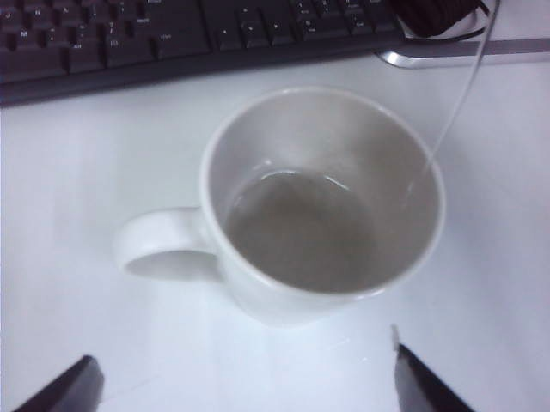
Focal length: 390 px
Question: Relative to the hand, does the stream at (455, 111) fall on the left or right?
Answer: right

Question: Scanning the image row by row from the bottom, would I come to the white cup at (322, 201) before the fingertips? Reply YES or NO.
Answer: NO

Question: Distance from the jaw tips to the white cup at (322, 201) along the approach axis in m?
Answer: 0.119

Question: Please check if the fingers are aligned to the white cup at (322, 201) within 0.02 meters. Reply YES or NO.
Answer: NO

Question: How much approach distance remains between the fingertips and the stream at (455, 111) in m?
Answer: 0.246

